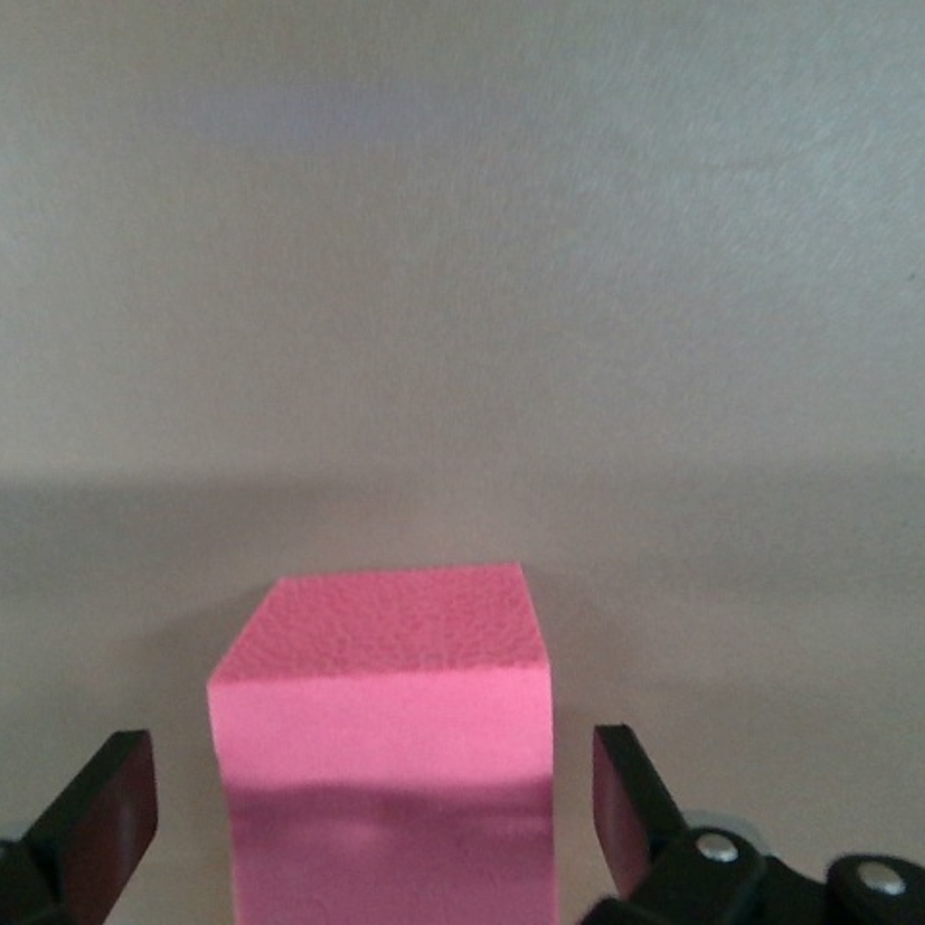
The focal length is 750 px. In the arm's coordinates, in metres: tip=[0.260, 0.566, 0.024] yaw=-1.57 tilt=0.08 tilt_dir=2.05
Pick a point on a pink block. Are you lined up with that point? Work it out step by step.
Pink block: at (380, 698)
Where the gripper would land: (377, 737)
Gap right in the picture ≈ 0.005 m
Gap up in the picture ≈ 0.024 m
Picture right, in the arm's axes = (cos(yaw), sin(yaw)) = (cos(-1.57), sin(-1.57)) = (0.001, -1.000)
Picture up, in the arm's axes = (-sin(yaw), cos(yaw)) = (1.000, 0.001)
Move = gap right · picture right + gap up · picture up = 0.005 · (0.001, -1.000) + 0.024 · (1.000, 0.001) = (0.024, -0.005) m
Target = tip + move = (0.260, 0.566) + (0.024, -0.005) = (0.284, 0.561) m
Distance to move = √(0.024² + (-0.005)²) = 0.025 m
Lined up (within 0.02 m)? 0.025 ≥ 0.02, so no
